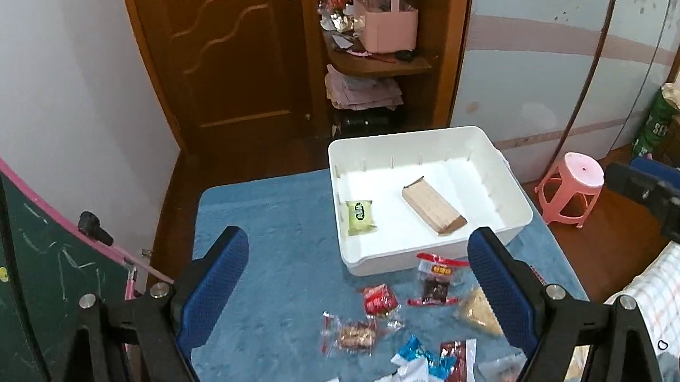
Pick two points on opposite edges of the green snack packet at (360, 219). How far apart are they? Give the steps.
Real size: about 5.8 cm
Opposite edges: (359, 200), (362, 232)
Size in pixels = sqrt((362 - 359)^2 + (232 - 200)^2) = 32 px
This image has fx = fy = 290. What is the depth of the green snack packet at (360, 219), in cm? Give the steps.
Distance = focal length * real size / size in pixels = 290 * 5.8 / 32 = 52.6 cm
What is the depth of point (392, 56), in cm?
92.3
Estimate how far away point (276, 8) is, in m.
1.18
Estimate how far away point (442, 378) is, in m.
0.29
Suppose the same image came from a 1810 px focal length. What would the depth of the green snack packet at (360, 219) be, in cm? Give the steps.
Distance = focal length * real size / size in pixels = 1810 * 5.8 / 32 = 328.1 cm
